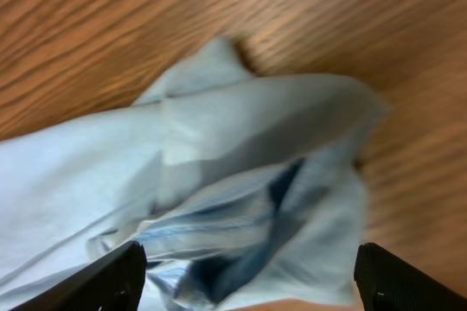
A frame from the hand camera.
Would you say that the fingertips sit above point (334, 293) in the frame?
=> Yes.
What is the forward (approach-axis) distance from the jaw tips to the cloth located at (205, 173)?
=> 68mm forward.
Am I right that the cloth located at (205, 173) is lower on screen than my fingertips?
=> No.
